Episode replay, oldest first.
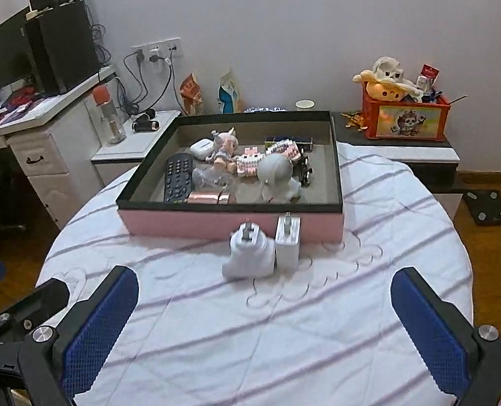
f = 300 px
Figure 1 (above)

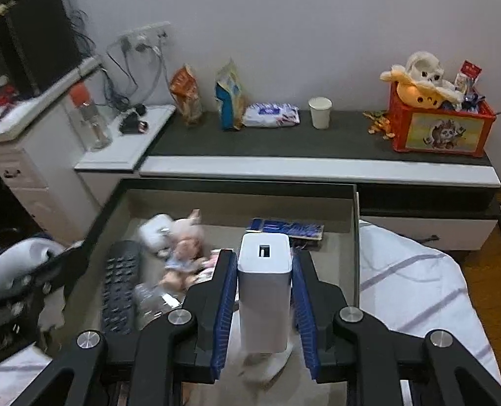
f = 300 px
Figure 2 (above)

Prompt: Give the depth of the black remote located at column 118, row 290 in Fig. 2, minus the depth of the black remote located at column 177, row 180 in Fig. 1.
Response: -157 millimeters

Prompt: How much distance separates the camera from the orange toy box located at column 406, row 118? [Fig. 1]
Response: 988 millimeters

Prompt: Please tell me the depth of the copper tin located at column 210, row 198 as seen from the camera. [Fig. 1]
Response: 364 millimeters

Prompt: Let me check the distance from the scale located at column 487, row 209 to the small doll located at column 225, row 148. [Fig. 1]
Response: 1436 millimeters

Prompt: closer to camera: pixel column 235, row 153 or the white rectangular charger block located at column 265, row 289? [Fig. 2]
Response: The white rectangular charger block located at column 265, row 289

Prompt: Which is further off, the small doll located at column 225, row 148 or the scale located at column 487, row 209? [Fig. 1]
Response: The scale

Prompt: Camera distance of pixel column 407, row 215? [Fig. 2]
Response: 832 millimeters

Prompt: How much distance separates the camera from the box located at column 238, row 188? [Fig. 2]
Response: 328 millimeters

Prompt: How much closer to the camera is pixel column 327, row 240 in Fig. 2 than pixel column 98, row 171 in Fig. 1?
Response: 899 millimeters

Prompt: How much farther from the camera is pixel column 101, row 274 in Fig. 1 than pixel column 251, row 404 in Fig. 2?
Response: 136 millimeters

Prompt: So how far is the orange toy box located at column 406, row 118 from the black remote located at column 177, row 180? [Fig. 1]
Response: 916 millimeters

